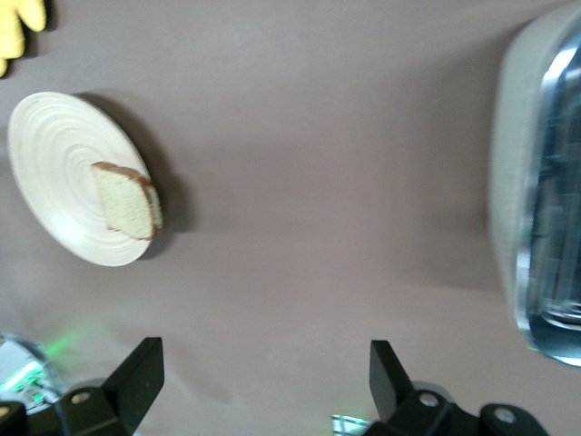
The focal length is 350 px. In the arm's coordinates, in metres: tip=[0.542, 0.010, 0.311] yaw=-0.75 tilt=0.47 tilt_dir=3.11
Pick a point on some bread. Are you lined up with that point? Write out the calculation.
Bread: at (128, 194)
Where the gripper would land: (372, 170)
Offset right in the picture ≈ -0.346 m
Offset up in the picture ≈ -0.054 m
Picture right, in the arm's axes = (cos(yaw), sin(yaw)) = (cos(-0.75), sin(-0.75)) = (0.732, -0.682)
Picture up, in the arm's axes = (-sin(yaw), cos(yaw)) = (0.682, 0.732)
Move = offset right × picture right + offset up × picture up = -0.346 × (0.732, -0.682) + (-0.054) × (0.682, 0.732) = (-0.290, 0.196) m
New position = tip + move = (0.542, 0.010) + (-0.290, 0.196) = (0.252, 0.206) m
Length of the move = √((-0.290)² + 0.196²) = 0.350 m
Lined up (within 0.02 m)? 0.350 ≥ 0.02, so no
